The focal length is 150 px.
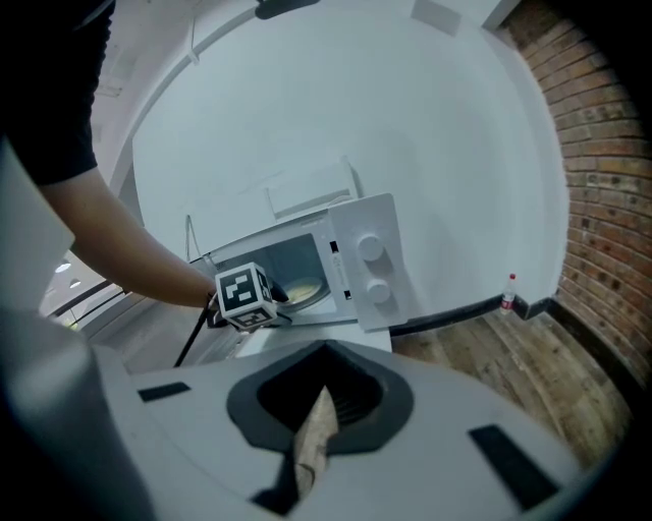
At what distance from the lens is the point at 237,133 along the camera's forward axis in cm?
50.2

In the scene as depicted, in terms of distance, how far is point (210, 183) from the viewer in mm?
599

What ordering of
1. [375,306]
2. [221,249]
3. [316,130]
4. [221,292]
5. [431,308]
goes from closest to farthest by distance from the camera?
[221,292]
[375,306]
[221,249]
[316,130]
[431,308]

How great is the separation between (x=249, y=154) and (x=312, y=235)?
1.872 feet

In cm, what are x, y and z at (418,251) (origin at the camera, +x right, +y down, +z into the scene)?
(36.1, -3.8, 55.8)

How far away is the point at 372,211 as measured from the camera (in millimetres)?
207

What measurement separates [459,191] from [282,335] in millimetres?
771

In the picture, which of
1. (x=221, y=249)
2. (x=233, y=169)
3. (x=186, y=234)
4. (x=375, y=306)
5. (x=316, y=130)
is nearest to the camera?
(x=375, y=306)

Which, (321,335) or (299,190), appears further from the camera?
(299,190)

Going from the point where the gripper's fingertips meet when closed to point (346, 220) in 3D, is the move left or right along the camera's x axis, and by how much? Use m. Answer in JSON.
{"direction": "right", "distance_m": 0.036}

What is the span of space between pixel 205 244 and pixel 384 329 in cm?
93.2

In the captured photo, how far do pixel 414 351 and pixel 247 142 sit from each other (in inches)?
47.16

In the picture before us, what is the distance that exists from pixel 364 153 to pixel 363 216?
42.0cm

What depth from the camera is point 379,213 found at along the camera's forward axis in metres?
0.206

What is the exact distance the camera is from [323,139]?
47.7cm

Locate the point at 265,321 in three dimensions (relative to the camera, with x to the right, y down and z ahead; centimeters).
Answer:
(-9.8, 9.5, 22.6)

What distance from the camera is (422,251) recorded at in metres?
0.555

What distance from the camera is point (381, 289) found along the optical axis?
23.6 cm

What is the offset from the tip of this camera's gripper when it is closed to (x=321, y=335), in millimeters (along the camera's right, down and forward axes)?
(-6, 116, 225)

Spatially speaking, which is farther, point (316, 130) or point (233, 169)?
point (233, 169)

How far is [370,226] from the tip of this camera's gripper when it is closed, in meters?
0.166

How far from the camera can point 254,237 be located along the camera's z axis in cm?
28.4

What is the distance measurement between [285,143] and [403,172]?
1.493 ft

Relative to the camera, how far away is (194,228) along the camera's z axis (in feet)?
2.302

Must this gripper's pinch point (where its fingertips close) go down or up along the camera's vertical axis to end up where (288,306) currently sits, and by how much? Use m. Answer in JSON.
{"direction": "down", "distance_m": 0.061}

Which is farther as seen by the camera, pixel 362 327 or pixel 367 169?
pixel 367 169

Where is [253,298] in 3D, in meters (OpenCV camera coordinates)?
(-0.100, 0.050, 0.193)
